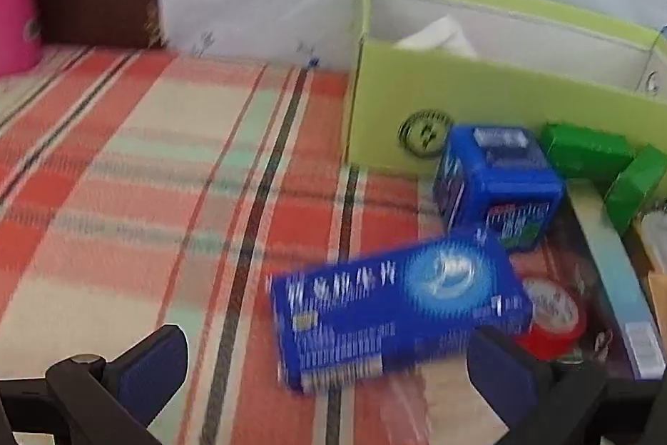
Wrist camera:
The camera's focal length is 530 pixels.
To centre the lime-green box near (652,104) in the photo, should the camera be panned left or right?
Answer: Right.
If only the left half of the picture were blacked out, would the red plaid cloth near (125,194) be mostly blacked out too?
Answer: Yes.
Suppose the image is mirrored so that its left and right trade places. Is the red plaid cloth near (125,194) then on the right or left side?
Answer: Right.
